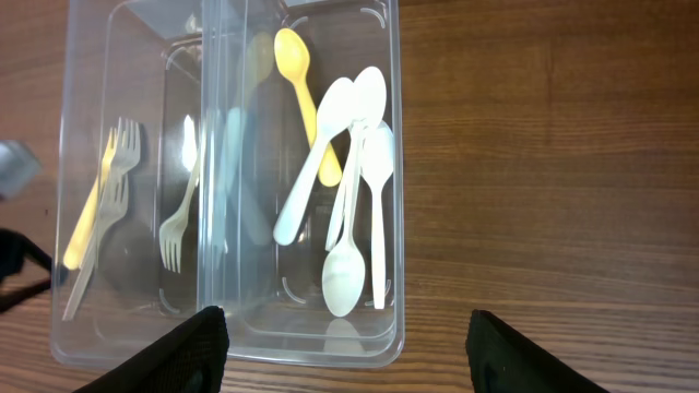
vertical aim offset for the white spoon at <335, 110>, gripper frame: up 0.9 cm
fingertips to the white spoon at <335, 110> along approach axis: 24.4 cm
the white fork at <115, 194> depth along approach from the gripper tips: 27.0 cm
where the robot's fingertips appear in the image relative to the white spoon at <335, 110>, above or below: below
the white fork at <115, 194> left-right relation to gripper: left
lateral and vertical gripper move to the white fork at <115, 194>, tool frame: left 25.0 cm, down 8.5 cm
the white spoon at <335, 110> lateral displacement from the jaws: left 1.1 cm
